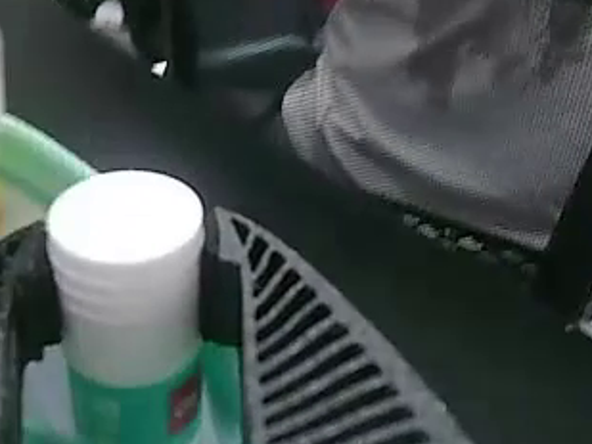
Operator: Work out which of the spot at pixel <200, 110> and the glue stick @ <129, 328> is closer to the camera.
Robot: Should be the glue stick @ <129, 328>.
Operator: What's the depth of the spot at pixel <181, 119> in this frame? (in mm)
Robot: Around 593 mm.
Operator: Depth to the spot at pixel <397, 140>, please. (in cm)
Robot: Around 71.5 cm.
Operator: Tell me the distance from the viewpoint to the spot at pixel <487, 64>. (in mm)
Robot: 625 mm or so.
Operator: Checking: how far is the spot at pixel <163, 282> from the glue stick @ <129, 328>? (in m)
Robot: Close to 0.009 m.
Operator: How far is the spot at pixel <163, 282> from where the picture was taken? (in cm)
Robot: It's roughly 12.4 cm from the lens.
